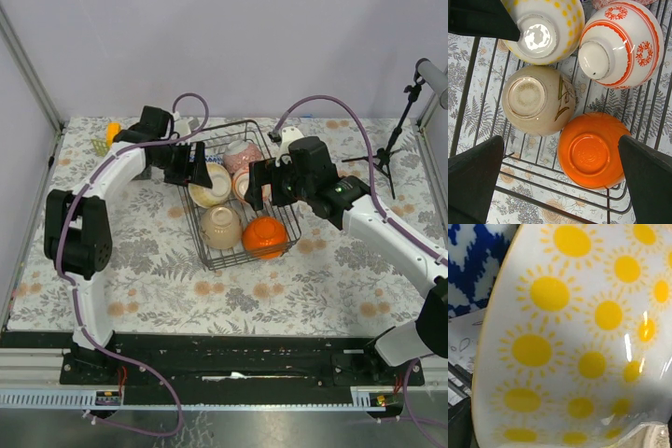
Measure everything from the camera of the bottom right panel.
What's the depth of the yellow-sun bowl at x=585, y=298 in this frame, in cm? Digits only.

11.3

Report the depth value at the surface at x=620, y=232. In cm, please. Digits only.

12.0

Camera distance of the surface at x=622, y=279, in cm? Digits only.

11.7

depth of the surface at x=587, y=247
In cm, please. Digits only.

11.5

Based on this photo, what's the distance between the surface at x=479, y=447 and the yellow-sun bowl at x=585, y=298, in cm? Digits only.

5.8

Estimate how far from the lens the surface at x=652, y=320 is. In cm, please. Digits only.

11.9

